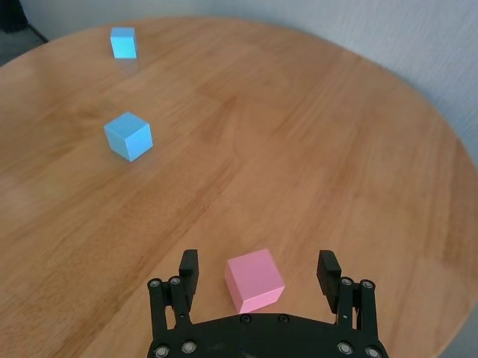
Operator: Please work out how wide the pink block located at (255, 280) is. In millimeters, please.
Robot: The pink block located at (255, 280): about 39 mm.
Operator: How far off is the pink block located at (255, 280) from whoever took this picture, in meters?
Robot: 0.194 m.
